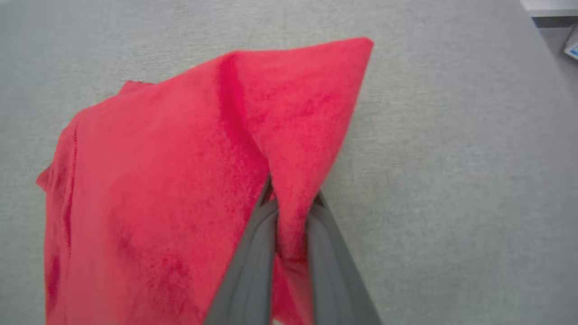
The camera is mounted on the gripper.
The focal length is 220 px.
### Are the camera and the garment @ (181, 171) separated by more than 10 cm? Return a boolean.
true

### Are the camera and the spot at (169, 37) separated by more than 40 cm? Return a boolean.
false

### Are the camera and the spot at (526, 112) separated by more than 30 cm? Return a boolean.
false

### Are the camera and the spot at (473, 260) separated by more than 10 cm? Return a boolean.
true

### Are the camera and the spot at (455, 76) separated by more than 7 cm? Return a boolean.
true

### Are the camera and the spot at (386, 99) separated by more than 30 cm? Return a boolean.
false

